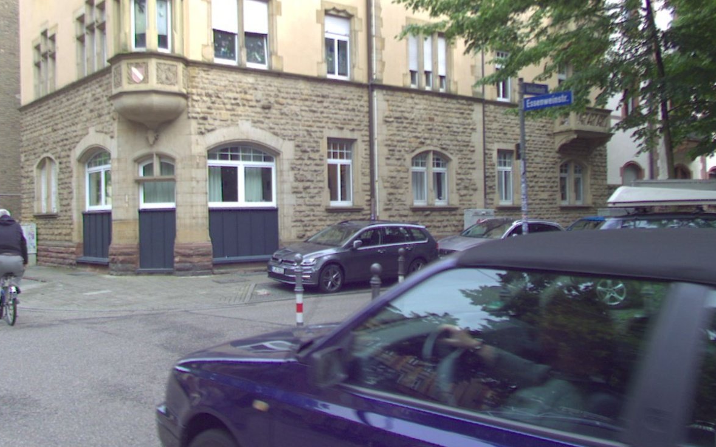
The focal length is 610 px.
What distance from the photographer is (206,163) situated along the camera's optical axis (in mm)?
15533

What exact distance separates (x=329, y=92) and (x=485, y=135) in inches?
265

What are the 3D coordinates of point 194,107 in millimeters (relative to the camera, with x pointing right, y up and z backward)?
(-4163, 2898, -15138)

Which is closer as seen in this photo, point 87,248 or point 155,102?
point 155,102

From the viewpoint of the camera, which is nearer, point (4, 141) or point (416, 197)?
point (416, 197)

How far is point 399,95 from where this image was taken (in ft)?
63.3

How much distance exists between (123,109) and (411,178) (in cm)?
939

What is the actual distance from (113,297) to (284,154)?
644 centimetres

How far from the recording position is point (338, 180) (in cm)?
1820

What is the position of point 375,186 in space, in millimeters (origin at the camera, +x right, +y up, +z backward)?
(531, 1115, -18627)

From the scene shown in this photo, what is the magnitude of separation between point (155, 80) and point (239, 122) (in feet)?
8.39

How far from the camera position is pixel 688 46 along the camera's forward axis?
1242cm

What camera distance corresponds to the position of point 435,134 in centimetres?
2026

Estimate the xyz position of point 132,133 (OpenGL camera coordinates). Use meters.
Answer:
(-5.80, 2.25, -15.15)

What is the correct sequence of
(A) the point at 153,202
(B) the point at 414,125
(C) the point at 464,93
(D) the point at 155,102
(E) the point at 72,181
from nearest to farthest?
(D) the point at 155,102
(A) the point at 153,202
(E) the point at 72,181
(B) the point at 414,125
(C) the point at 464,93

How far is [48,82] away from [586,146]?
2050 centimetres

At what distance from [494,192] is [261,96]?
383 inches

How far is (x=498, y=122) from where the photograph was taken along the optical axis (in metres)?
22.4

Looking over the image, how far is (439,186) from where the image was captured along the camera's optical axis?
22.5 meters

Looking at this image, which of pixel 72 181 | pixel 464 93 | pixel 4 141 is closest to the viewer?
pixel 72 181

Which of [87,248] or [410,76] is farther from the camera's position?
[410,76]

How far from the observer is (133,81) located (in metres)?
14.1

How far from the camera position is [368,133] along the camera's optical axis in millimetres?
18606
